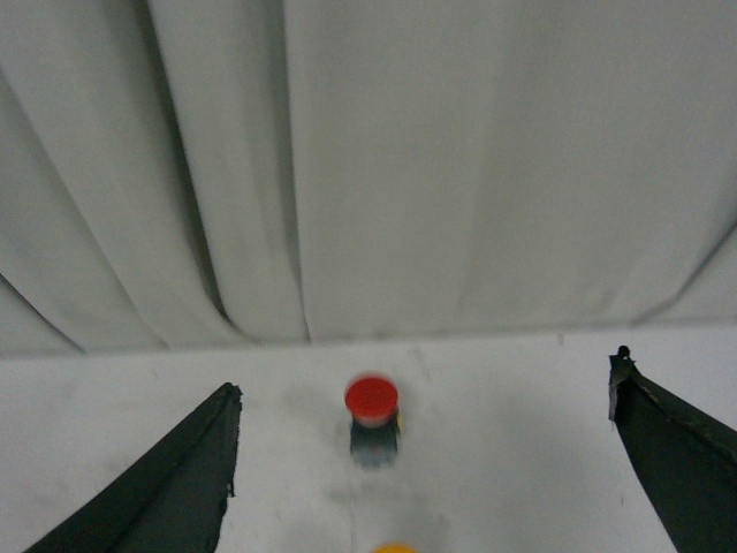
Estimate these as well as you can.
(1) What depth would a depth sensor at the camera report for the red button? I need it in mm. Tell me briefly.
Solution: 311 millimeters from the camera.
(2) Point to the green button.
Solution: There isn't a green button in this view.
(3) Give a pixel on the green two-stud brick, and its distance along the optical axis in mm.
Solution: I can't find the green two-stud brick in this picture.
